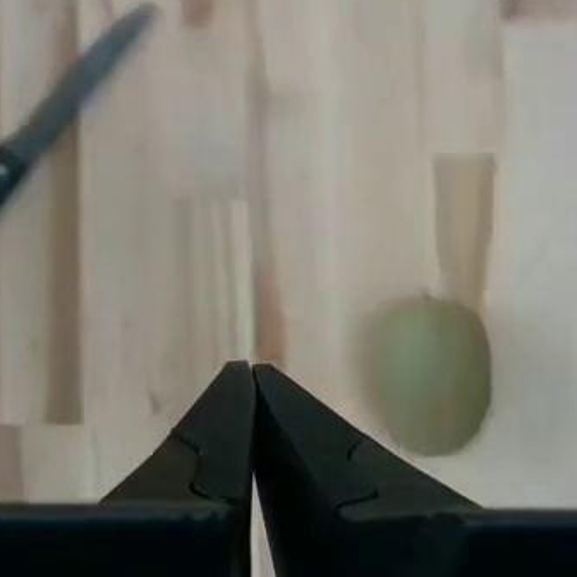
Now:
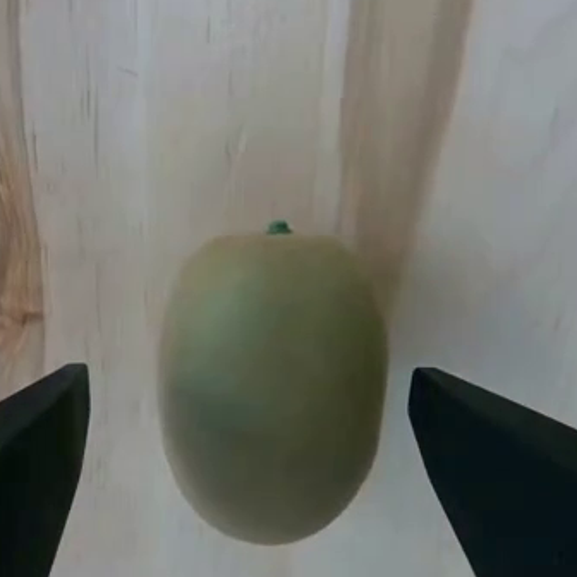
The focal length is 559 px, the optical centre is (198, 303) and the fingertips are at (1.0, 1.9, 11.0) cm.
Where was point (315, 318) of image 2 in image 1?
[462, 344]
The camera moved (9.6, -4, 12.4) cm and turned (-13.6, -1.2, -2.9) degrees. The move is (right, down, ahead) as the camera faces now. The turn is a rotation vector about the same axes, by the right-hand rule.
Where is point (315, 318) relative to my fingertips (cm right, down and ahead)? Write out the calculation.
Same point in image 1: (462, 344)
Lens distortion: small
Without the rotation = (462, 344) rotated by (13.6, 1.2, 2.9) degrees = (480, 224)
Shift in x = 480 - 315 = 165 px
Pixels from centre = 480 - 198 = 282 px
Depth = (focal length * move right - pixels from centre * move ahead) / shift = (559 * 9.6 - 282 * 12.4) / 165 = (5366.4 - 3496.8) / 165 = 1869.6 / 165 = 11.3 cm
Right of the camera = (x - centre x) * depth / focal length = (315 - 198) * 11.3 / 559 = 2.4 cm
Down from the camera = (y - centre y) * depth / focal length = (318 - 303) * 11.3 / 559 = 0.3 cm
Offset = (right, down, depth) - fingertips = (2.4, 0.3, 11.3) - (1.0, 1.9, 11.0) = (1.4, -1.6, 0.3) cm
Between the fingers? maybe
